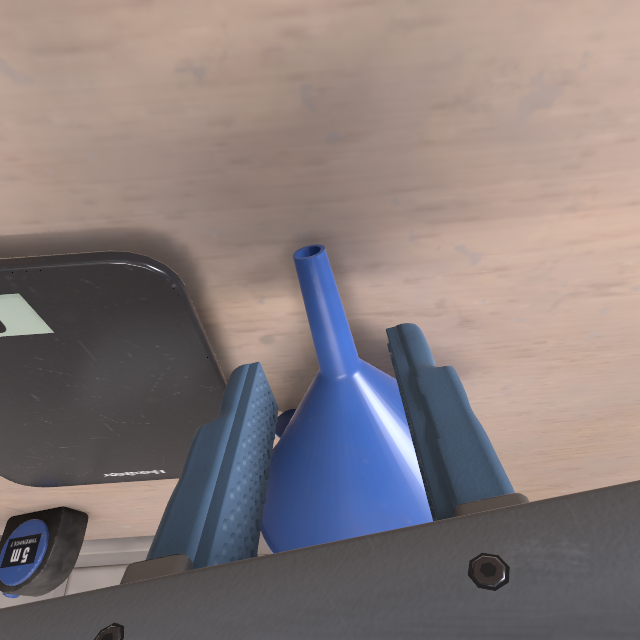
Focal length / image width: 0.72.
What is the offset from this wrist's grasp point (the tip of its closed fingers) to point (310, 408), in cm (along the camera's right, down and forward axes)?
(-0.7, 2.1, 4.2)

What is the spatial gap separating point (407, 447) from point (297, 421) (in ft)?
0.16

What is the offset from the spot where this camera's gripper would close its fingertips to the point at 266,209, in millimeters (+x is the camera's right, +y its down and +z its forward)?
(-22, -54, 7)

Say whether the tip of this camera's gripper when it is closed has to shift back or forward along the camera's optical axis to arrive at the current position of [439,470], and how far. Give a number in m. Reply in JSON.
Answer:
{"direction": "back", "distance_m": 0.065}

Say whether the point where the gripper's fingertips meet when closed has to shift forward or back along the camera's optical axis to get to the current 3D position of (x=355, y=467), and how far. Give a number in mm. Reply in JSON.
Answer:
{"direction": "forward", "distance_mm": 30}

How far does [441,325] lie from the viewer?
22.3 cm

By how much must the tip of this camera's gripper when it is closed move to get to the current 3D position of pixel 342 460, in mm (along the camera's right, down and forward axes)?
(6, 39, 31)

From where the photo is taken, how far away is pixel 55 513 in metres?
0.42

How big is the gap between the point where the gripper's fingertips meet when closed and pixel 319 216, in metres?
0.05

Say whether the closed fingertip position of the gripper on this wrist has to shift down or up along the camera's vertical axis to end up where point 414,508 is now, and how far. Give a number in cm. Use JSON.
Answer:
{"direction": "down", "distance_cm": 5.7}

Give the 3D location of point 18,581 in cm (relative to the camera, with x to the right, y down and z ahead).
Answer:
(-25.5, 22.1, 39.4)

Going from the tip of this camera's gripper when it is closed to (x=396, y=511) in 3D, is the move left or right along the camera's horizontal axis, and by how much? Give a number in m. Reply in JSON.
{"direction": "right", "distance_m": 0.027}

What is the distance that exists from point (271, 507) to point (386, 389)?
0.08m

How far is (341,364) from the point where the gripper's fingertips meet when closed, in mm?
31

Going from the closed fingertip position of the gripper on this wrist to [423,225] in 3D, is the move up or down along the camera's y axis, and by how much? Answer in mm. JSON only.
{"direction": "up", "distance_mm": 51}

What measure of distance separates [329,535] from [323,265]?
107 mm

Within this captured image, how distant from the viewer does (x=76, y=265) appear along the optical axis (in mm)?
152

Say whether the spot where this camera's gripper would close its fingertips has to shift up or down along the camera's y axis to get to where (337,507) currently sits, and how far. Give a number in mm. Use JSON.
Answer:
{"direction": "down", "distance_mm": 58}

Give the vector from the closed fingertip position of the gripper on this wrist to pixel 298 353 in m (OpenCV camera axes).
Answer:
(-0.014, 0.001, 0.083)

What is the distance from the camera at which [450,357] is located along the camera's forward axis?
24.8 cm
